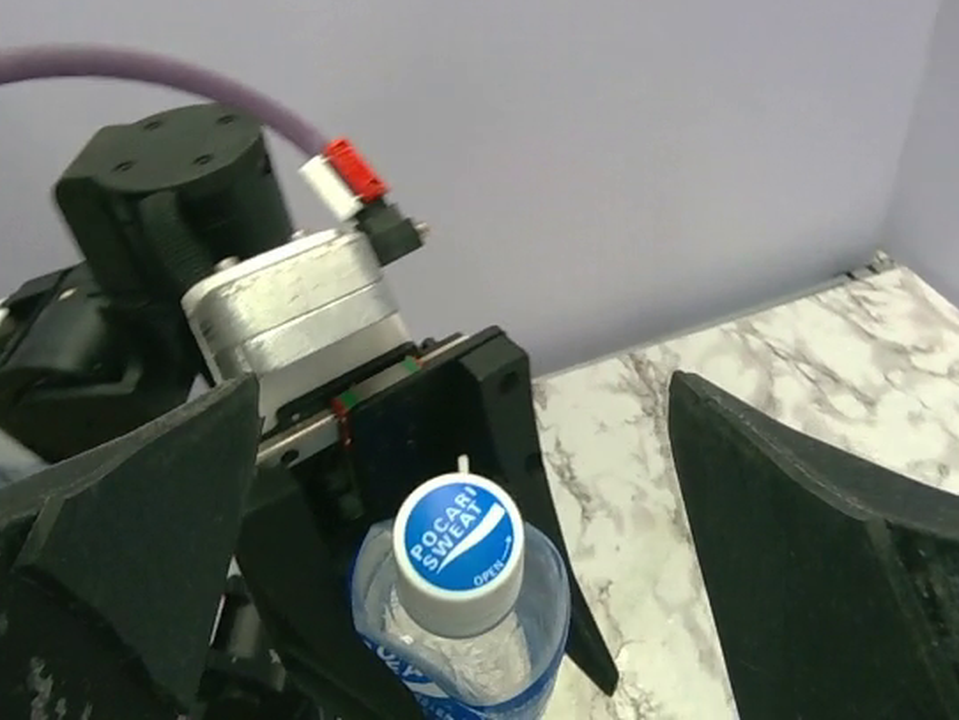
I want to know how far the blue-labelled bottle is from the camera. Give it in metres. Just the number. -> 0.143
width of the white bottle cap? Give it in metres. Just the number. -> 0.027
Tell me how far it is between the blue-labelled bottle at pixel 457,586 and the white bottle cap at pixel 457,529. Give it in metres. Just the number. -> 0.011
